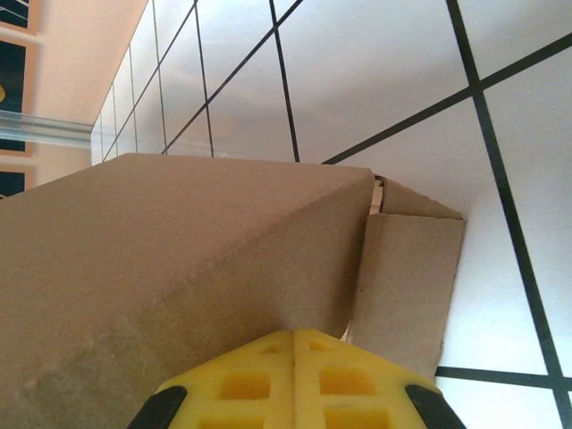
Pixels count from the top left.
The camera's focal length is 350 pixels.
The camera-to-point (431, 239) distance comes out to 11.8 cm.
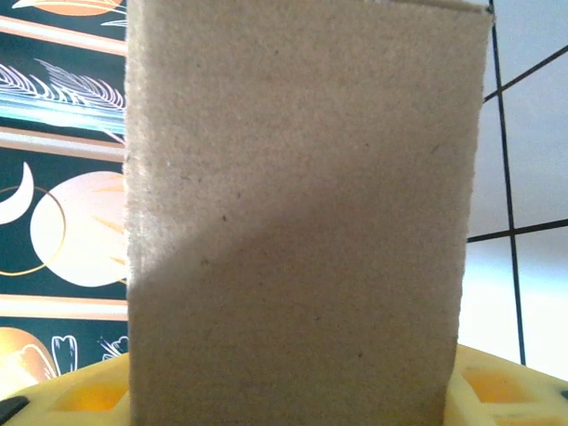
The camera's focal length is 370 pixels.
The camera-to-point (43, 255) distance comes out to 75.3 cm.
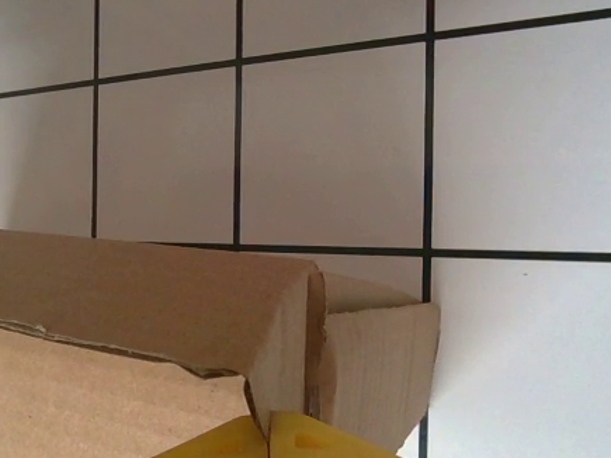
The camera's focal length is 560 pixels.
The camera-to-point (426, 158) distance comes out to 26.4 cm.
